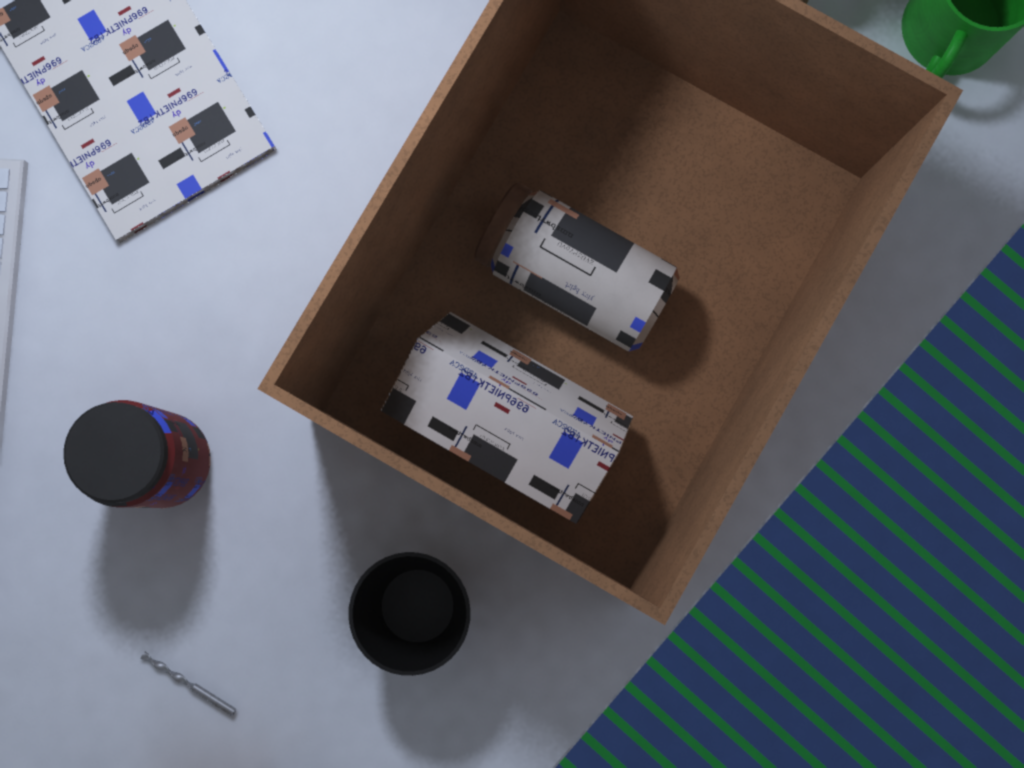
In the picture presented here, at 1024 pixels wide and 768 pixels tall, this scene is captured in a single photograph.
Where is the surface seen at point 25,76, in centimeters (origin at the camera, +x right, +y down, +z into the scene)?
(-39.9, -25.2, 108.4)

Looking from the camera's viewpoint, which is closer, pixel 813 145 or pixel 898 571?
pixel 813 145

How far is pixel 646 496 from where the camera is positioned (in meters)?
1.06

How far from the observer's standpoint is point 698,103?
109.0cm

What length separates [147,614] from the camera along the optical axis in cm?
105.3

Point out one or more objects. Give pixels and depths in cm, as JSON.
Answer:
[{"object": "jar", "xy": [136, 456], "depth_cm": 92.7}]

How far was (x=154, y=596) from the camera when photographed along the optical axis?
3.459 ft

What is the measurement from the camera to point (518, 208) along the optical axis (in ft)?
3.32

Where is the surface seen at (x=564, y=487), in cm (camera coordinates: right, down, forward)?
(3.8, 7.5, 96.4)

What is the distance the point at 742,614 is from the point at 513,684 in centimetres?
80.1

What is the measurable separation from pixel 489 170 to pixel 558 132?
6.5 cm

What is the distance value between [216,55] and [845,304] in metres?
0.55

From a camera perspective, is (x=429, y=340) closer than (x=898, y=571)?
Yes

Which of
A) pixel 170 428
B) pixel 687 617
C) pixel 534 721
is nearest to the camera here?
pixel 170 428

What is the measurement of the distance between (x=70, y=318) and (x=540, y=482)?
1.360 ft

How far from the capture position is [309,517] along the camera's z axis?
1.06 meters

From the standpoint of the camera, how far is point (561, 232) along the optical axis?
1.00 meters

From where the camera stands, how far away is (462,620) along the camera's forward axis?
3.232 ft
